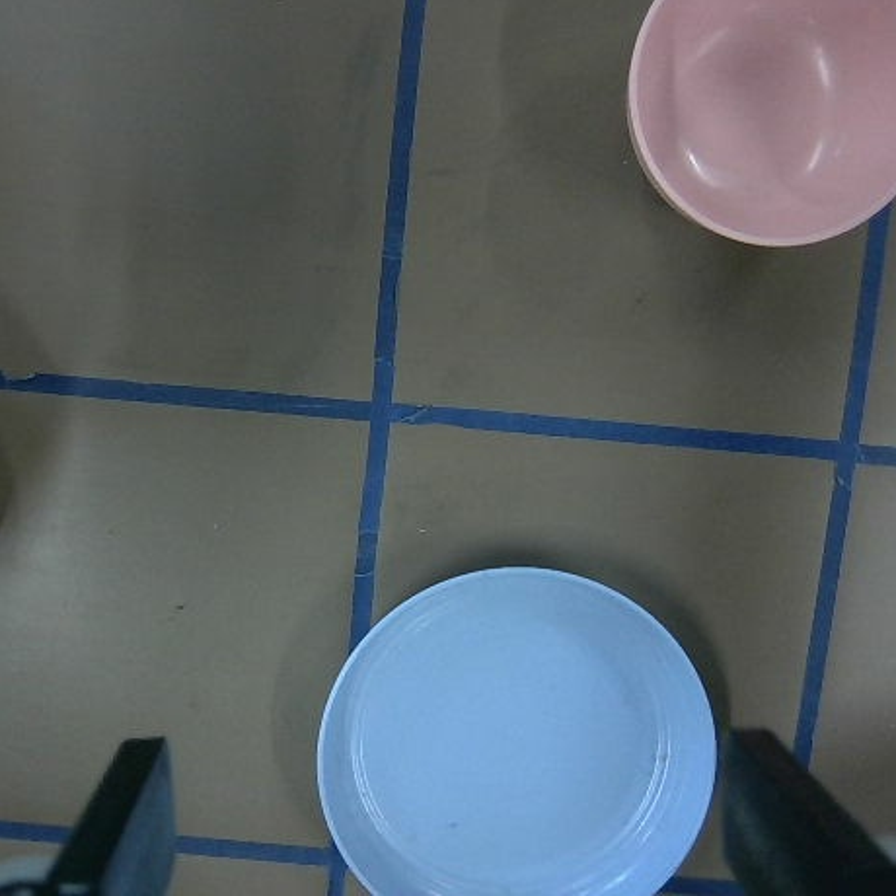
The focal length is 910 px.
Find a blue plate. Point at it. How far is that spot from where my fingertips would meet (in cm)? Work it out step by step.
Where the fingertips would meet: pixel (440, 754), depth ≈ 16.0 cm
Blue plate: pixel (517, 731), depth ≈ 47.4 cm
Forward = object depth - fingertip depth = 47.4 - 16.0 = 31.4 cm
Right of the fingertips ≈ 6.3 cm
Down from the fingertips ≈ 10.1 cm
Distance = √(forward² + right² + down²) = √(31.4² + 6.3² + 10.1²) = 33.6 cm
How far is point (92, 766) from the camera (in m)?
0.48
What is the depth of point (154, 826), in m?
0.14
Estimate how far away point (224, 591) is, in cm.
47.1
